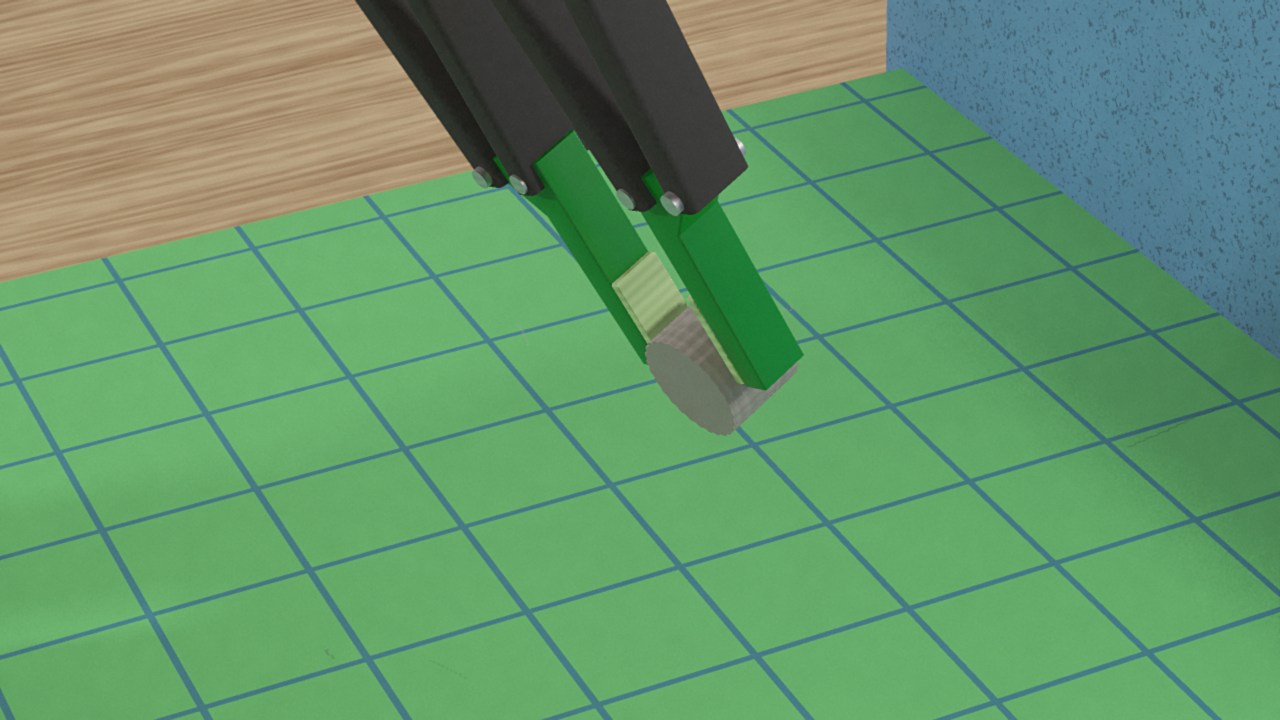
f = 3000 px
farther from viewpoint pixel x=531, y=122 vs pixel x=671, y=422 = pixel x=671, y=422
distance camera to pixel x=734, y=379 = 0.59 metres
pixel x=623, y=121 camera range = 0.55 metres
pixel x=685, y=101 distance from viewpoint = 0.54 metres
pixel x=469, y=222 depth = 0.99 metres
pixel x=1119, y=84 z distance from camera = 0.94 metres
